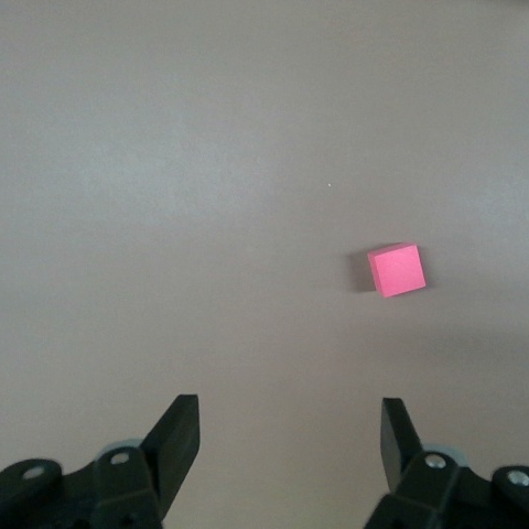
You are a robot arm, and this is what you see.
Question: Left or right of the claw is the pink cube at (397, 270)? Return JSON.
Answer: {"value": "right"}

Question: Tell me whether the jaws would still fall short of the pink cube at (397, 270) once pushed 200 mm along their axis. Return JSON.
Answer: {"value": true}

